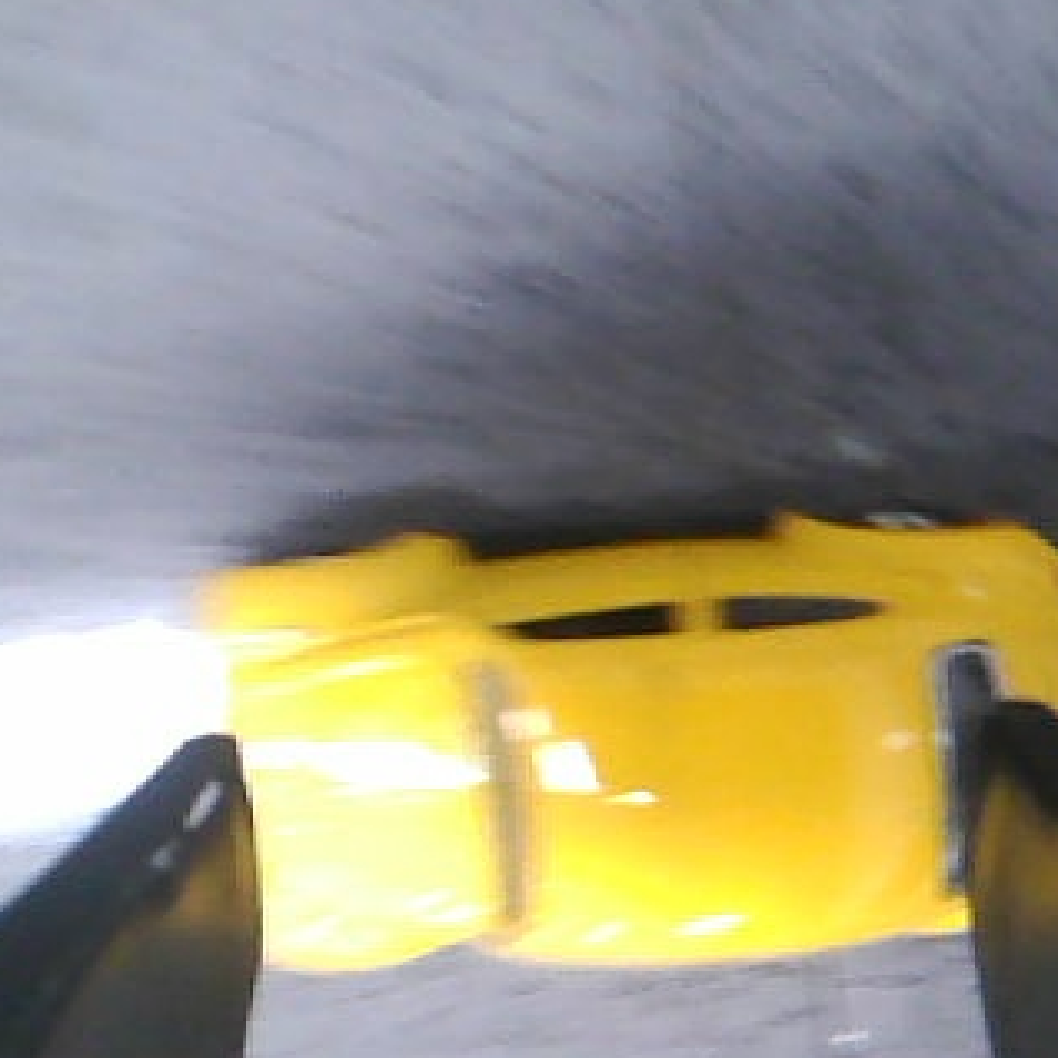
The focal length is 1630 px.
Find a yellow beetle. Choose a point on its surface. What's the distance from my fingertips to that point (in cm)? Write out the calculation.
Where the fingertips would meet: at (647, 847), depth ≈ 11.7 cm
Yellow beetle: at (663, 750), depth ≈ 16.8 cm
Ahead = object depth − fingertip depth = 16.8 − 11.7 = 5.1 cm
Right of the fingertips ≈ 0.3 cm
Down from the fingertips ≈ 0.4 cm
Straight-line distance = √(ahead² + right² + down²) = √(5.1² + 0.3² + 0.4²) = 5.1 cm
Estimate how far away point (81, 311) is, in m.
0.203
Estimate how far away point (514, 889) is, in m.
0.168
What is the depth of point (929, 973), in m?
0.210
